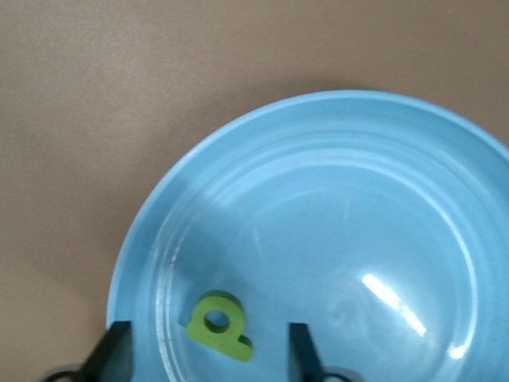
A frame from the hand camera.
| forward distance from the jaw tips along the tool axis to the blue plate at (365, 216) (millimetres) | 33 |
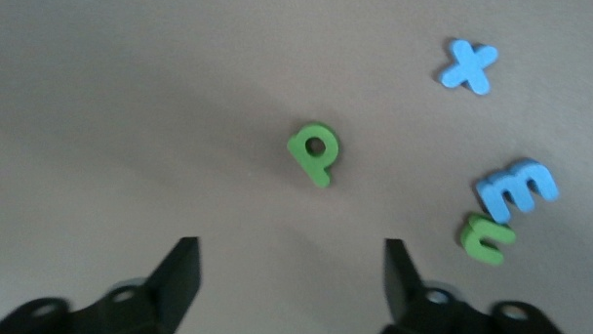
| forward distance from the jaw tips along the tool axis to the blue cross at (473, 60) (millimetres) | 31 |
